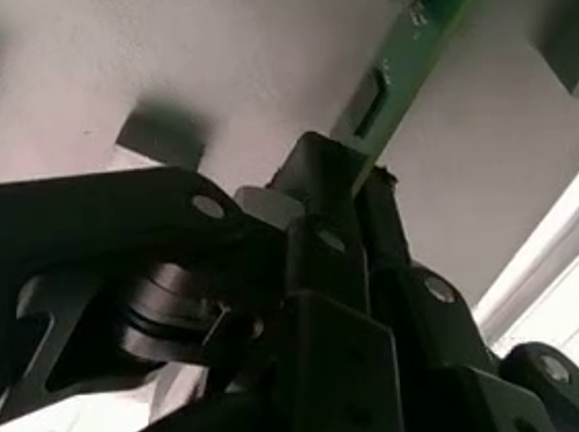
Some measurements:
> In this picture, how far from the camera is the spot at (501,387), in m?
About 0.098 m
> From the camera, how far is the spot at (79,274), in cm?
About 9.5 cm
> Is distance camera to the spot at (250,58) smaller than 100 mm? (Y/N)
N
